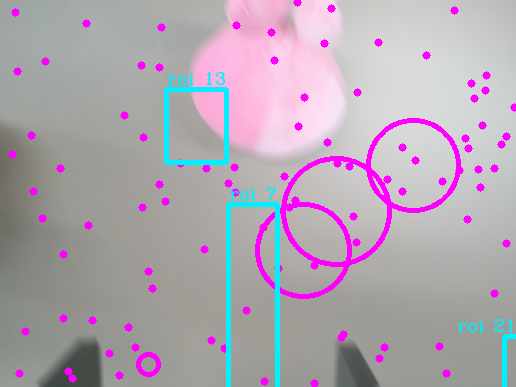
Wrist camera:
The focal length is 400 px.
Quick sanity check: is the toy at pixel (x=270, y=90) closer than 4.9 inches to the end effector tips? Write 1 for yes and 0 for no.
0
